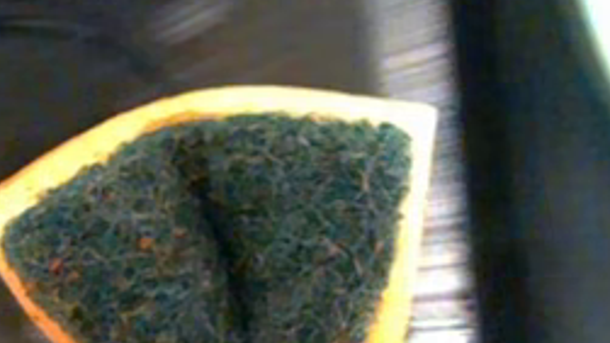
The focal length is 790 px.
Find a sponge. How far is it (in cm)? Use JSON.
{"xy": [198, 242], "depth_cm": 11.9}
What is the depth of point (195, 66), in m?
0.177
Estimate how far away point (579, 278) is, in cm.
19.0
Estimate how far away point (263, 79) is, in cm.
18.0
